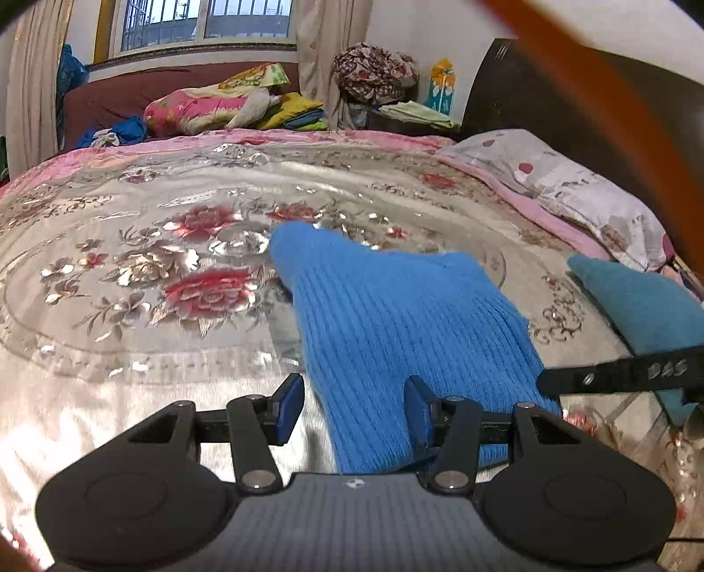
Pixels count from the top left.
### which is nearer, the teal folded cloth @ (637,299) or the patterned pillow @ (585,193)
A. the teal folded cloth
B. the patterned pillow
A

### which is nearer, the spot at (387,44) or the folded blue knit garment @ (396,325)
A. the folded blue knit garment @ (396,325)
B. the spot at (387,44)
A

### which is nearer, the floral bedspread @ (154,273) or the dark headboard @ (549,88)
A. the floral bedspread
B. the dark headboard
A

